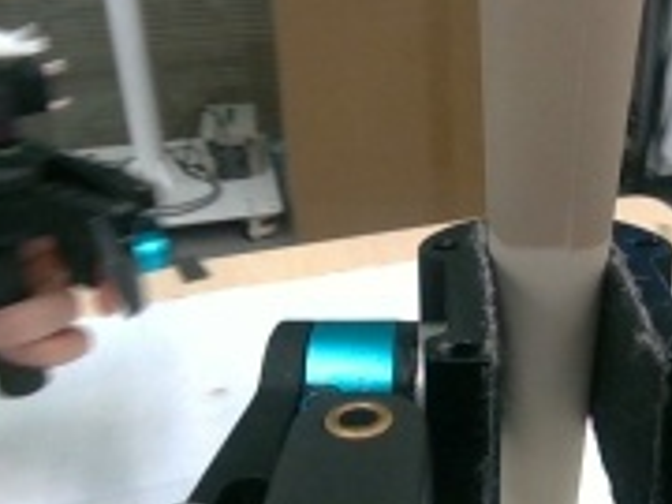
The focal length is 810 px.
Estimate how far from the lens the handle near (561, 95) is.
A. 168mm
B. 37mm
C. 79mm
C
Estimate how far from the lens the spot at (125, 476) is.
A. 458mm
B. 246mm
A
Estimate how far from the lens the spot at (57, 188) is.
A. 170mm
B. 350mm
B
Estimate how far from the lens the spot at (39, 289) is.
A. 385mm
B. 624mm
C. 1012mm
A
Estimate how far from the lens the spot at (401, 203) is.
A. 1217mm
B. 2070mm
B
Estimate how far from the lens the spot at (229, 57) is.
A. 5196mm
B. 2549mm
B
